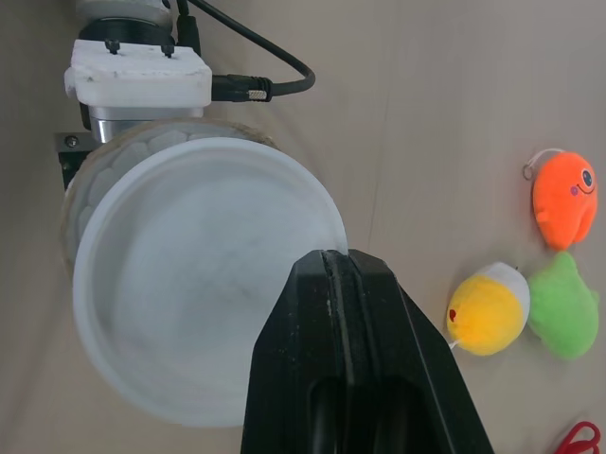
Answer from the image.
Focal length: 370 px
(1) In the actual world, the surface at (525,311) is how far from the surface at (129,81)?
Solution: Approx. 0.333 m
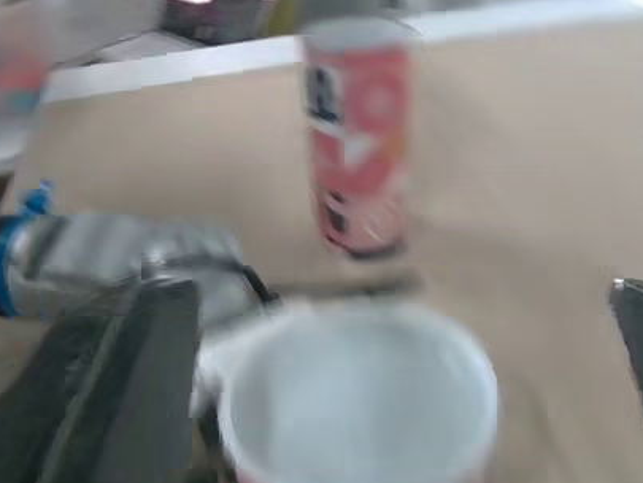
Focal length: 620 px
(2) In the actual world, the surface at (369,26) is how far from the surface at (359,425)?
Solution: Approx. 0.279 m
